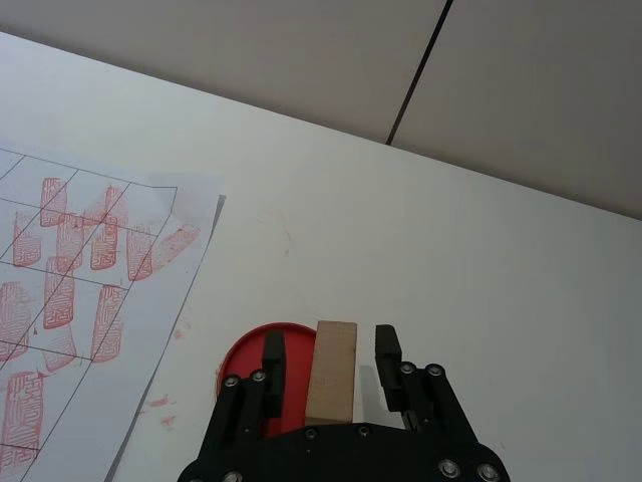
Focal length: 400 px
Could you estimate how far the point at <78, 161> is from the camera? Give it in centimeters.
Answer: about 24.9 cm
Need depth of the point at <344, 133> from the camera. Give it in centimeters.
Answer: about 35.0 cm
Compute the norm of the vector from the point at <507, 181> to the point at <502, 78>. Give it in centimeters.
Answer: about 8.3 cm
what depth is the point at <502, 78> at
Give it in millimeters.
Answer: about 296 mm
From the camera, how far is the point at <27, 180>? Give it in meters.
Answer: about 0.233 m
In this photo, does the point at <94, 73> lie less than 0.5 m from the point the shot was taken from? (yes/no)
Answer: yes
